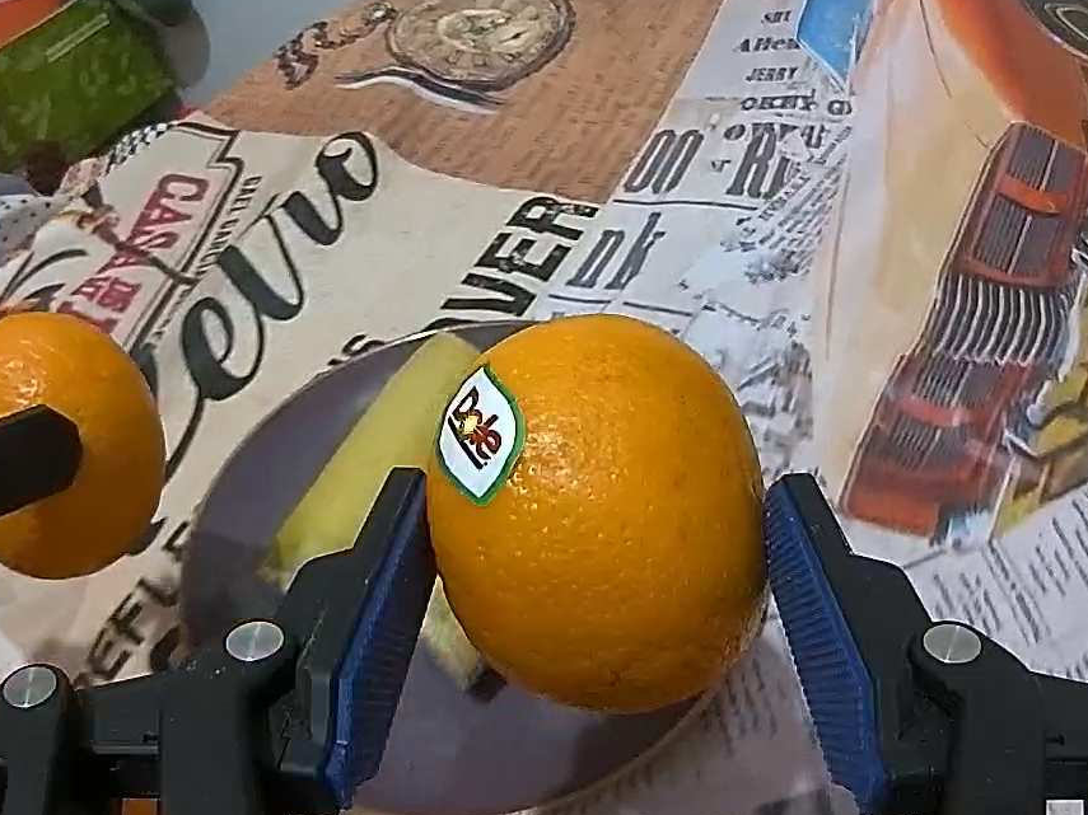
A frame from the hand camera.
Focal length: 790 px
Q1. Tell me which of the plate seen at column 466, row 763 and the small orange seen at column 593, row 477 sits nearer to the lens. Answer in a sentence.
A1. The plate seen at column 466, row 763 and the small orange seen at column 593, row 477 differ in depth, and the closer of them is the small orange.

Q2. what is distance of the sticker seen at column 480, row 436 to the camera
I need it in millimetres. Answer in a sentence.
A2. Judging by eye, the sticker seen at column 480, row 436 is 100 mm from the camera.

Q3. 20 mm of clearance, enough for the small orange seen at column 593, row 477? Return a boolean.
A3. false

